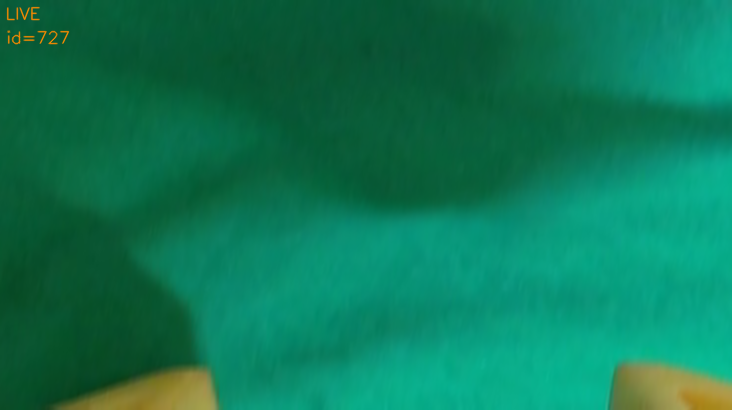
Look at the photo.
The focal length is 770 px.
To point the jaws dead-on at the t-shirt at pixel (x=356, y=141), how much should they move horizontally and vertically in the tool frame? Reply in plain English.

Shift 0 inches left and 1 inch up.

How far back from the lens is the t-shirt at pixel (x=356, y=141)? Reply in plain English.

It's 4 inches away.

